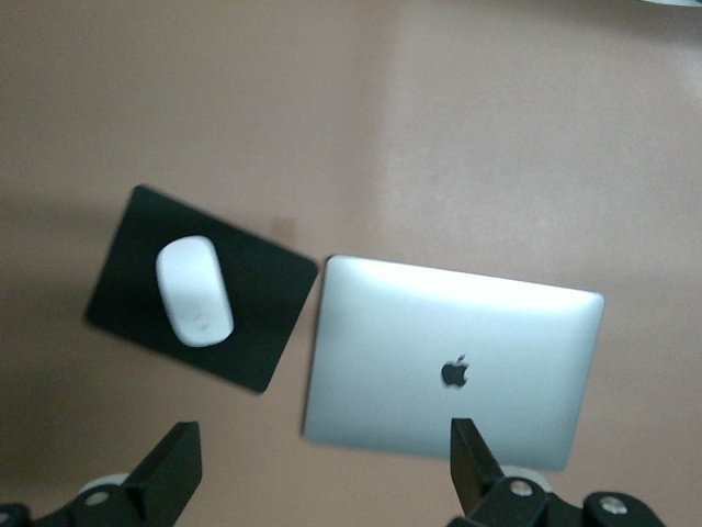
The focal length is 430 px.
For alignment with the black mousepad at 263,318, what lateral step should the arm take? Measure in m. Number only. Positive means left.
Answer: 0.087
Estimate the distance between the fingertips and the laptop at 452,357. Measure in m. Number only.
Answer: 0.319
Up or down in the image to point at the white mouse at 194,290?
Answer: up
